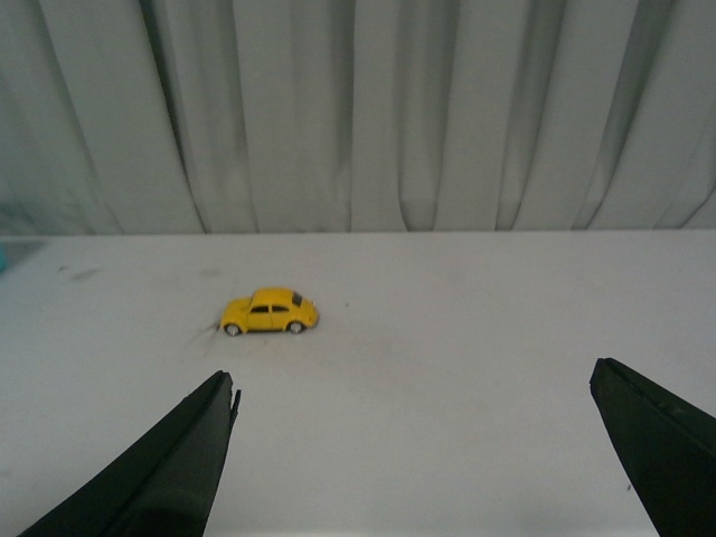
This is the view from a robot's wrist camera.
The surface at <116, 344> sits deeper in the scene than the surface at <397, 425>, by 10.4 cm.
The z-distance from the camera to the surface at <131, 389> is 45.4 cm.
Measured from the camera, the surface at <435, 429> is 40.6 cm away.
The distance separating the surface at <157, 425> and the surface at <371, 404> is roughly 36.8 cm.
Ranking the surface at <371, 404> and the surface at <157, 425> by depth, the farther comes out as the surface at <371, 404>.
From the lens, the surface at <556, 226> is about 67.8 cm away.
